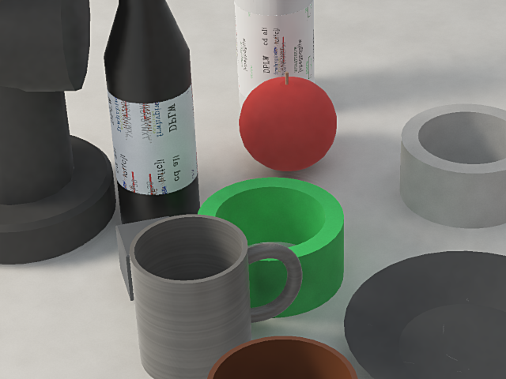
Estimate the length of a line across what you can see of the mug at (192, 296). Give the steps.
Actual size ≈ 11.0 cm
Opposite edges: (134, 303), (301, 285)
Size in pixels = sqrt((301 - 134)^2 + (303 - 285)^2) = 168 px
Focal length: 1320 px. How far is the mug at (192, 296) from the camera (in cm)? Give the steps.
Distance = focal length * actual size / size in pixels = 1320 * 11.0 / 168 = 86.4 cm
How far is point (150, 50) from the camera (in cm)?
88.8
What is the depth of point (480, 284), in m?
0.892
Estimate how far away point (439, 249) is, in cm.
94.5
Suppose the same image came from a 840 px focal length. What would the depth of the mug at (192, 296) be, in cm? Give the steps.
Distance = focal length * actual size / size in pixels = 840 * 11.0 / 168 = 55.0 cm
